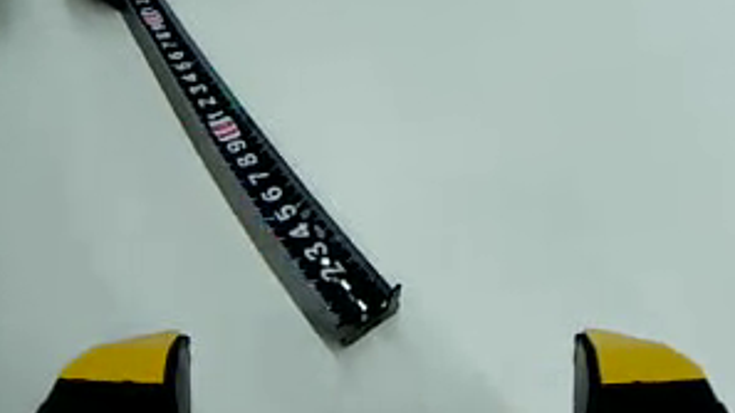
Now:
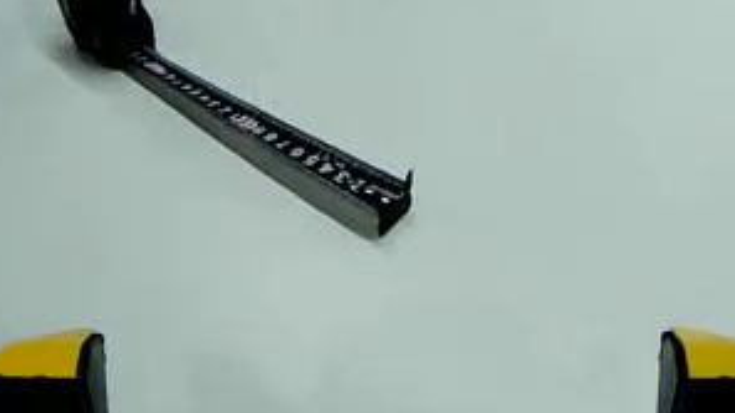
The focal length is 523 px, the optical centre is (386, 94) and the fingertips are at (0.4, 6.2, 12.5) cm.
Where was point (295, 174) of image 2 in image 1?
[252, 209]
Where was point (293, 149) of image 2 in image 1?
[258, 175]
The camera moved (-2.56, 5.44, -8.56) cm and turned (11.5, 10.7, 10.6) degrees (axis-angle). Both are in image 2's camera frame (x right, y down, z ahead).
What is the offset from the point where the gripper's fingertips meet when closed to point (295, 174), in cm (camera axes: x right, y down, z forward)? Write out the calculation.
Same point in image 1: (252, 209)
Lens distortion: small
Corrected for the turn = (252, 209) rotated by (-11.5, -10.7, -10.6) degrees = (165, 375)
Shift in y = 375 - 174 = 201 px
Pixels from centre = 375 - 94 = 281 px
Depth = (focal length * move down - pixels from centre * move ahead) / shift = (523 * 5.44 - 281 * (-8.56)) / 201 = (2845.12 - (-2405.36)) / 201 = 5250.48 / 201 = 26.1 cm
Right of the camera = (x - centre x) * depth / focal length = (295 - 386) * 26.1 / 523 = -4.5 cm
Down from the camera = (y - centre y) * depth / focal length = (174 - 94) * 26.1 / 523 = 4.0 cm
From the fingertips = (right, down, depth) - fingertips = (-4.5, 4.0, 26.1) - (0.4, 6.2, 12.5) = (-4.9, -2.2, 13.6) cm
Would the fingertips close on that exact spot? no
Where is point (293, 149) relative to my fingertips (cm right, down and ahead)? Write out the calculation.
Same point in image 1: (258, 175)
Lens distortion: small
Corrected for the turn = (258, 175) rotated by (-11.5, -10.7, -10.6) degrees = (167, 332)
Shift in y = 332 - 149 = 183 px
Pixels from centre = 332 - 94 = 238 px
Depth = (focal length * move down - pixels from centre * move ahead) / shift = (523 * 5.44 - 238 * (-8.56)) / 183 = (2845.12 - (-2037.28)) / 183 = 4882.4 / 183 = 26.7 cm
Right of the camera = (x - centre x) * depth / focal length = (293 - 386) * 26.7 / 523 = -4.7 cm
Down from the camera = (y - centre y) * depth / focal length = (149 - 94) * 26.7 / 523 = 2.8 cm
From the fingertips = (right, down, depth) - fingertips = (-4.7, 2.8, 26.7) - (0.4, 6.2, 12.5) = (-5.1, -3.4, 14.2) cm
Would the fingertips close on that exact spot? no
